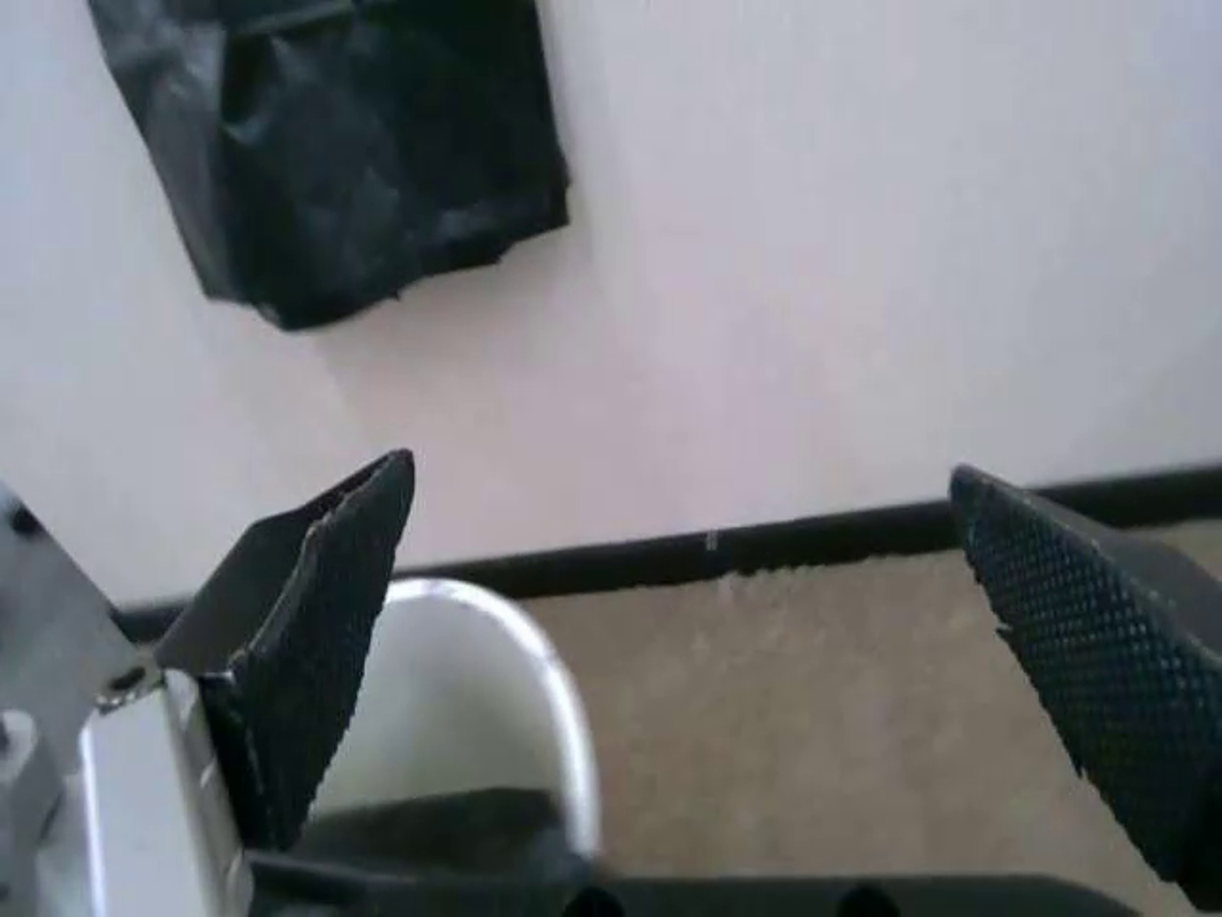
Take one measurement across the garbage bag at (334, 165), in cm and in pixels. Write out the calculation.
Physical span ≈ 28.7 cm
Opposite edges: (155, 165), (564, 165)
Span in the image = 564 − 155 = 409 px
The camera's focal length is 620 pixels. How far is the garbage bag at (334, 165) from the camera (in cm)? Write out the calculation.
Distance = focal length × physical span ÷ span in the image = 620 × 28.7 ÷ 409 = 43.5 cm
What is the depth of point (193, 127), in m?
0.410
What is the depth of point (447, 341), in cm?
56.2
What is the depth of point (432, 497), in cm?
67.2
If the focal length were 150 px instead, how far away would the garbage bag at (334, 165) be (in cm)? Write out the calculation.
Distance = focal length × physical span ÷ span in the image = 150 × 28.7 ÷ 409 = 10.5 cm
